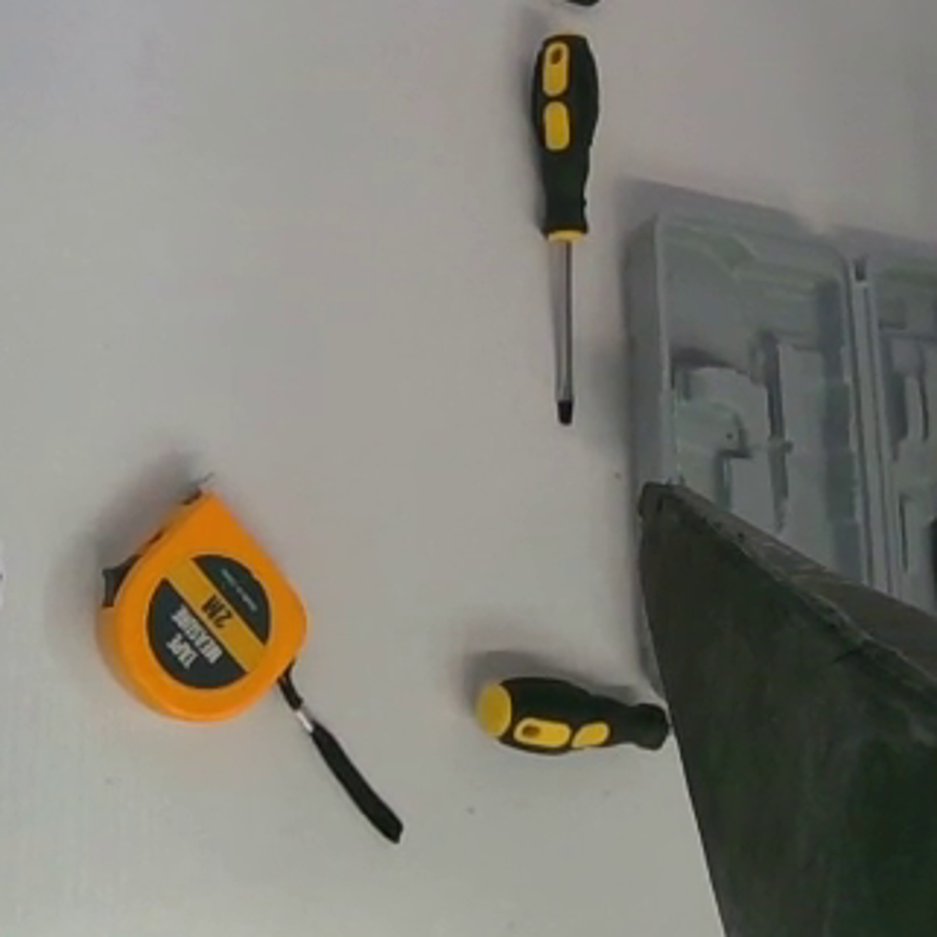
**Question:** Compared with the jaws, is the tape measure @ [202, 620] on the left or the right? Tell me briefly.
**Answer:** Should be left.

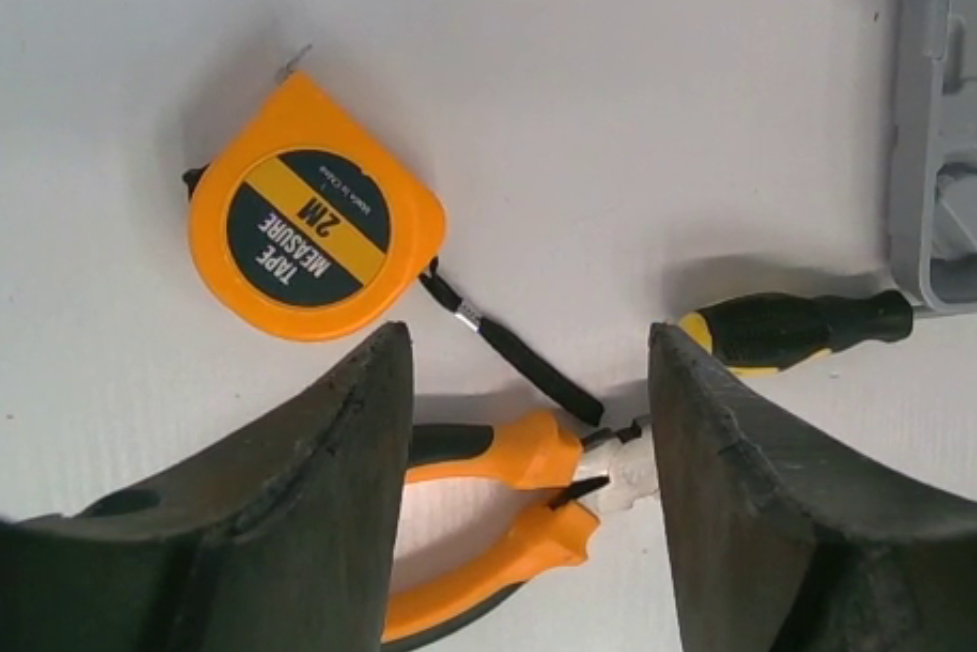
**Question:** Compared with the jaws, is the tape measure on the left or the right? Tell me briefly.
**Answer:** Should be left.

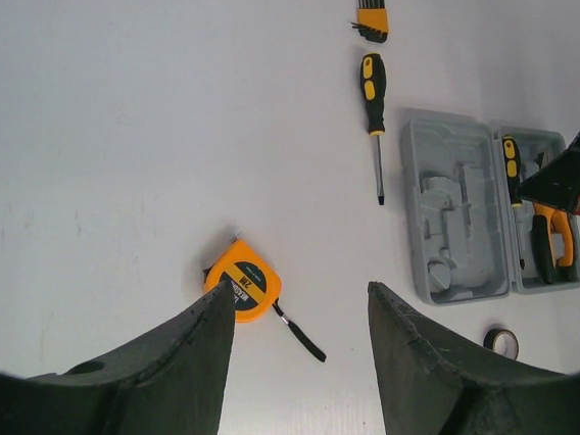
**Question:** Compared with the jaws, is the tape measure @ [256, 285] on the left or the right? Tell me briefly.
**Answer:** Should be left.

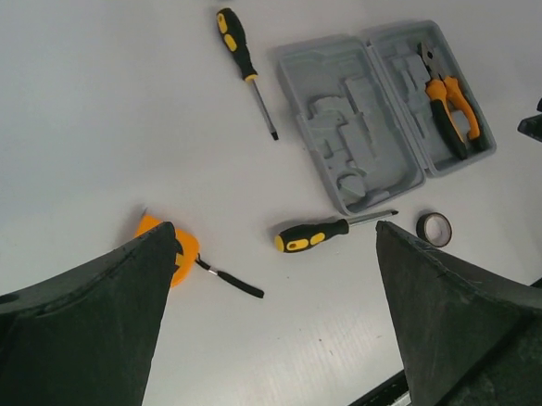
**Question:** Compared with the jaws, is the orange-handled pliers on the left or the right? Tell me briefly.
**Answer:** Should be right.

